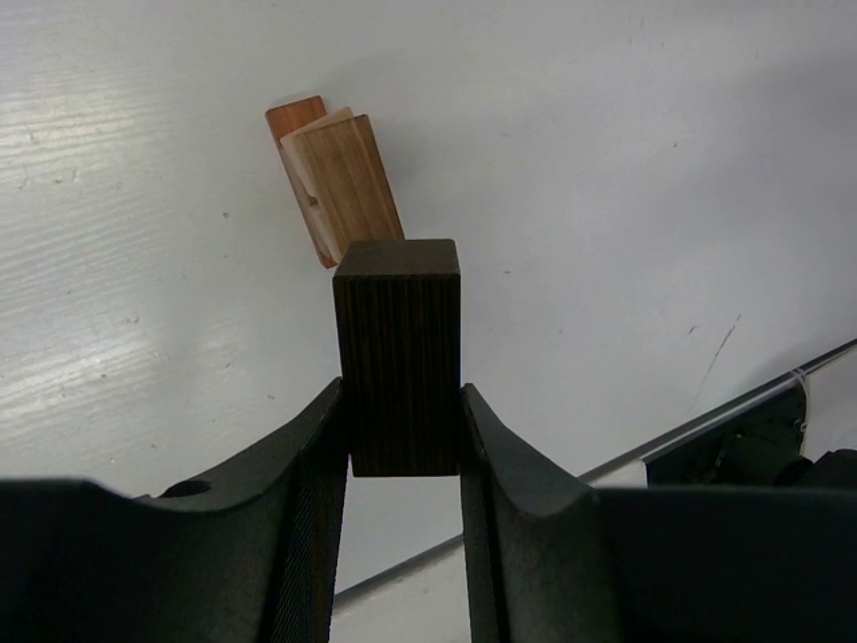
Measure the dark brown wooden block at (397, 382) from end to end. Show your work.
Actual size ≈ 6.4 cm
Edge pixels: (396, 240), (399, 474)
Size in pixels = √((399 - 396)² + (474 - 240)²) = 234 px
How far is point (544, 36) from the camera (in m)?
0.33
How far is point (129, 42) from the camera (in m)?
0.25
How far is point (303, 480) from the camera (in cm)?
9.1
